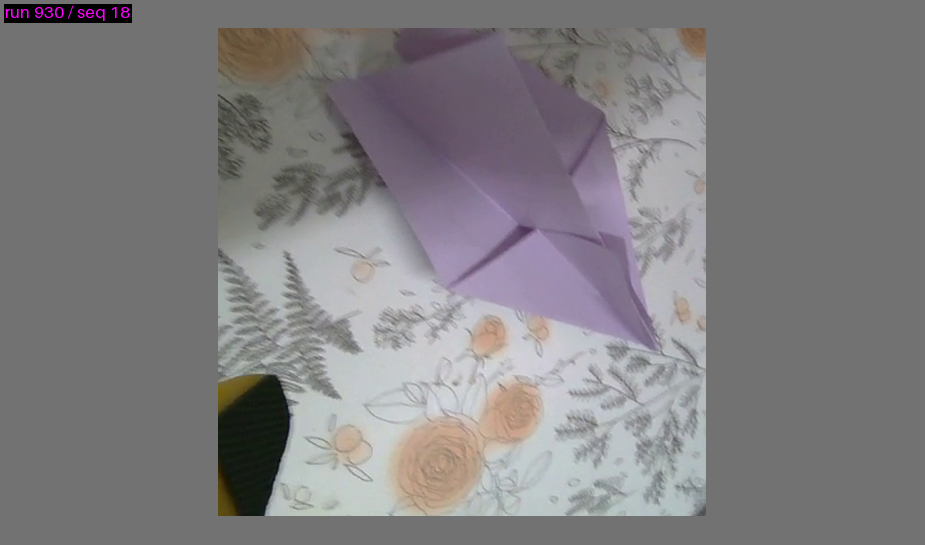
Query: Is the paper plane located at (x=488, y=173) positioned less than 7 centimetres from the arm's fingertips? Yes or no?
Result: No
